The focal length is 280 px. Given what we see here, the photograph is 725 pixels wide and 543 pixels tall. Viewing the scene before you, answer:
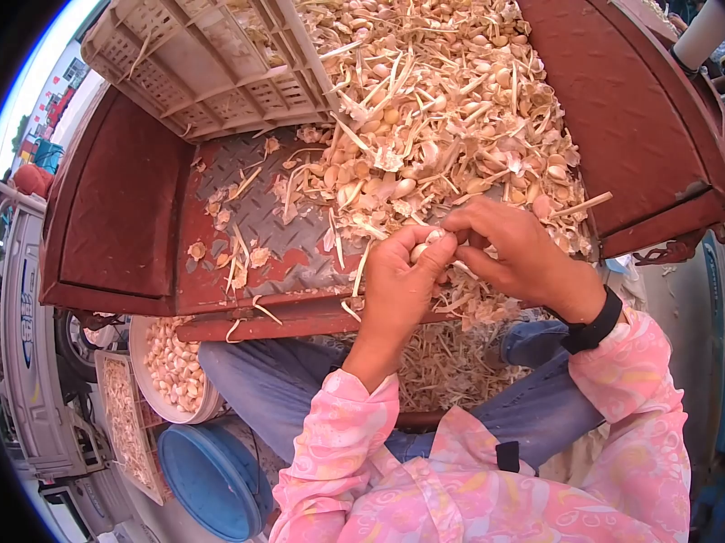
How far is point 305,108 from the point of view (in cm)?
30.2

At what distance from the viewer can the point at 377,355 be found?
216 mm

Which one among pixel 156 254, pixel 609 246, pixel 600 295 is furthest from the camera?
pixel 156 254

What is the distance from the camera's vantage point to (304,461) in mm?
226

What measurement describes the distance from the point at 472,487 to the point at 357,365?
0.179 meters

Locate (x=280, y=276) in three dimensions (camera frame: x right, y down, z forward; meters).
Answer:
(-0.101, 0.005, 0.335)

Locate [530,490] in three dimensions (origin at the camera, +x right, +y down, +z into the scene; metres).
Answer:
(0.142, 0.197, 0.155)

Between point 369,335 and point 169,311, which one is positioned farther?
point 169,311

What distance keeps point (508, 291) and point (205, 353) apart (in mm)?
410

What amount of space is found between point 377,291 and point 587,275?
0.185 metres

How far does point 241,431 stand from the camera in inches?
20.38

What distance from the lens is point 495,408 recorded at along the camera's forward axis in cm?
33.0

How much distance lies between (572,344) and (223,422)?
670 millimetres

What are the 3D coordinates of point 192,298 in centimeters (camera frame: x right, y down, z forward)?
(-25.2, 3.7, 35.4)

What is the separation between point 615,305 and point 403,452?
31.1 centimetres

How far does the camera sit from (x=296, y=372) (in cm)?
42.6

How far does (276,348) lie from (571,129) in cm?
54.8

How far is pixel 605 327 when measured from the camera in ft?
0.548

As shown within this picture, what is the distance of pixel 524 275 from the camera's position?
191 mm

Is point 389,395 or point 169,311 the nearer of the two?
point 389,395

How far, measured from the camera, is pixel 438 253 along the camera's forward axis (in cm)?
22.5

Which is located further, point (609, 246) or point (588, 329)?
point (609, 246)

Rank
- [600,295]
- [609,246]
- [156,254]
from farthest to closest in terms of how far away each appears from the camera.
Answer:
[156,254] > [609,246] > [600,295]
